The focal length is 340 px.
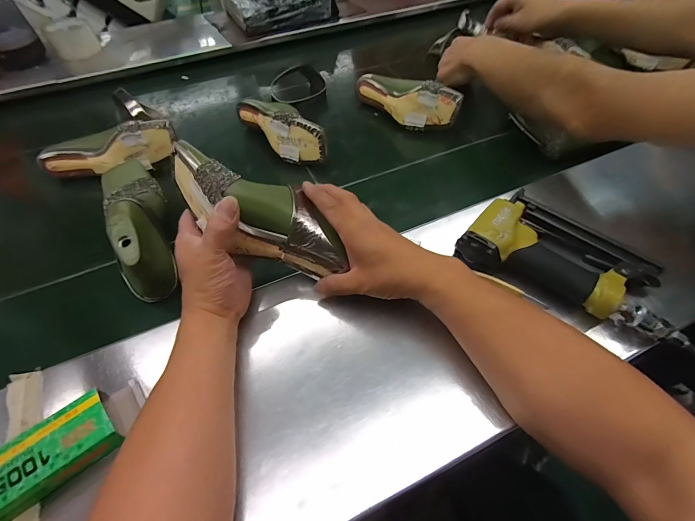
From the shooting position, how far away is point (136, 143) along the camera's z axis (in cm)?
54.0

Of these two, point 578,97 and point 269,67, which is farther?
point 269,67

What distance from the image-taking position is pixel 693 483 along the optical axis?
217 mm

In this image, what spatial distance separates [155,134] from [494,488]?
71.0 centimetres

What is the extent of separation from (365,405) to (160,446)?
0.569 ft

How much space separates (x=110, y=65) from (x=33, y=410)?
45.59 inches

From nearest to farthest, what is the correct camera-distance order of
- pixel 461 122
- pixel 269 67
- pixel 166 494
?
pixel 166 494 < pixel 461 122 < pixel 269 67

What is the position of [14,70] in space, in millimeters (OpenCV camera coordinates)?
(-730, -415, 745)

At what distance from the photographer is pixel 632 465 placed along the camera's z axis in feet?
0.783

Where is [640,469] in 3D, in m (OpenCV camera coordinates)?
(0.203, 0.145, 0.235)

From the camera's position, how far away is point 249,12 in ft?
2.665

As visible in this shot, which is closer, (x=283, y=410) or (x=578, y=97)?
(x=283, y=410)

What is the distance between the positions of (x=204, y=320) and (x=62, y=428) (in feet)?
0.474

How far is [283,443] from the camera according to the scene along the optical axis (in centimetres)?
31.0

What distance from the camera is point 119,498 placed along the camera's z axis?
21.6cm

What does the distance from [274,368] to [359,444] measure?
0.112 metres

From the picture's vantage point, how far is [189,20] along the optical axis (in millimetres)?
1126

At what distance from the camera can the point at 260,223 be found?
0.350 metres

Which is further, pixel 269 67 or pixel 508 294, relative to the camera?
pixel 269 67

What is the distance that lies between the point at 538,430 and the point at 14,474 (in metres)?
0.425

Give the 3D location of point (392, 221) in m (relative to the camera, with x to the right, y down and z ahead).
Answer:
(0.071, -0.062, 0.537)

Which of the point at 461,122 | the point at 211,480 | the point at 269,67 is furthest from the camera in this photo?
the point at 269,67

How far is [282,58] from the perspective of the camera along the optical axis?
1123 mm
